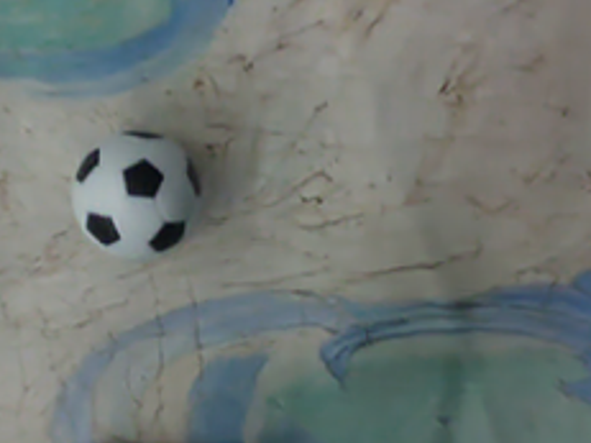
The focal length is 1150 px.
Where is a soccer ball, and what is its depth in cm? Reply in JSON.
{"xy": [134, 195], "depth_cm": 29.4}
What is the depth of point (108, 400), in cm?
34.3
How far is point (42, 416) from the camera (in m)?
0.34
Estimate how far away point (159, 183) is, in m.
0.29
